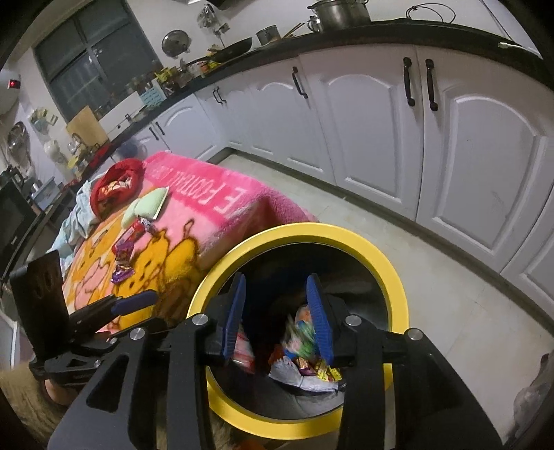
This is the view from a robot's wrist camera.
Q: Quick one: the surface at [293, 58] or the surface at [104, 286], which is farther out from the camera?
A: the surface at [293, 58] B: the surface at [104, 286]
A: A
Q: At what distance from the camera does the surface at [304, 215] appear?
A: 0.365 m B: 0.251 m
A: A
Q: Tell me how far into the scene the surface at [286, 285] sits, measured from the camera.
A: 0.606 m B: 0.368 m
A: B
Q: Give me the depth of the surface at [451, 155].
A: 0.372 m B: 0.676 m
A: A
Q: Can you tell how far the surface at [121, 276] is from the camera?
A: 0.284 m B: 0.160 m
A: A
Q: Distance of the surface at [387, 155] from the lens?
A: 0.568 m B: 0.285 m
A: A
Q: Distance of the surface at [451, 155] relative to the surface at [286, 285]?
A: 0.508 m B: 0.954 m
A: A
